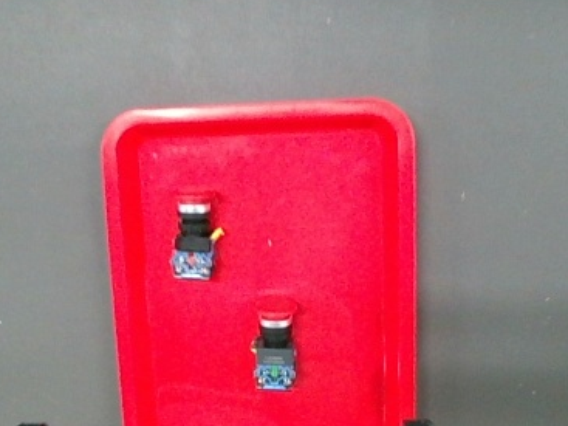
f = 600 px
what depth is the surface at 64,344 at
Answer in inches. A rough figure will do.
22 inches.
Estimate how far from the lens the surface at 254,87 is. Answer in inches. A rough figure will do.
21 inches.
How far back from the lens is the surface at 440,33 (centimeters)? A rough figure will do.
51 centimeters.
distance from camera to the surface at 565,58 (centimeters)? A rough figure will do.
50 centimeters.
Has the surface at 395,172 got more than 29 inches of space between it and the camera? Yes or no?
No.
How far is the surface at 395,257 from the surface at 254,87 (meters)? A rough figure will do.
0.19 meters.
